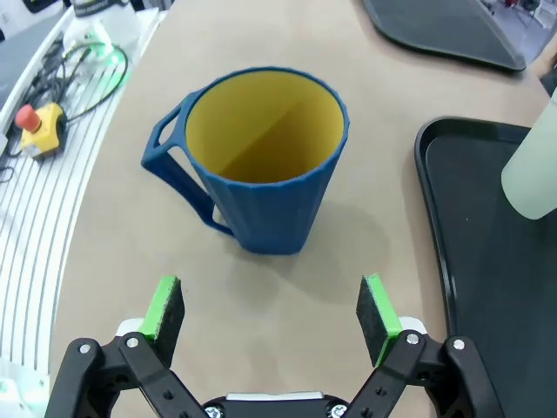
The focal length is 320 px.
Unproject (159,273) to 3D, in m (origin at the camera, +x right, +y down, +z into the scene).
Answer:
(-0.093, 0.044, 0.229)

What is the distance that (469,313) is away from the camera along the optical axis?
206 millimetres

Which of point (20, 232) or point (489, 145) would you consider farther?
point (20, 232)

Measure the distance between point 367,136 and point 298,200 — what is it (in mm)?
175

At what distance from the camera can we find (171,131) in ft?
0.95

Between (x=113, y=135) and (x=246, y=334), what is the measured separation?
0.24 meters

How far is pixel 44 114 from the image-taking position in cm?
42.8

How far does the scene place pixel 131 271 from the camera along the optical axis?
0.23 m

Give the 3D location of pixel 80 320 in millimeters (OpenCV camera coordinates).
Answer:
(-162, 85, 211)

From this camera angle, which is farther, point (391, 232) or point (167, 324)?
point (391, 232)

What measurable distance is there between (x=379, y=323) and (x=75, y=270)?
0.25 m

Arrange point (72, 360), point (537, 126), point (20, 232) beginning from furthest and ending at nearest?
point (20, 232), point (537, 126), point (72, 360)

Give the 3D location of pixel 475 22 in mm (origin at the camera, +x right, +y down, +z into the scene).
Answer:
(345, -342, 399)

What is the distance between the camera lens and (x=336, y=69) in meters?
0.33

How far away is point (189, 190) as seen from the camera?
0.20m

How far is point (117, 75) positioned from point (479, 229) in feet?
2.23

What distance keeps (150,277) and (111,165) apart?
0.13 m

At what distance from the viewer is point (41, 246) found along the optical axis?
0.40m

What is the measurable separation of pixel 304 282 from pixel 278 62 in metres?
0.25

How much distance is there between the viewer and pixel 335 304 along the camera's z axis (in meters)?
0.22

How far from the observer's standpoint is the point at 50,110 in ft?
1.41

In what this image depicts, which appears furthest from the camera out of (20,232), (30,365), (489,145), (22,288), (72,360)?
(20,232)

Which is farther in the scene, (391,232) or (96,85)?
(96,85)
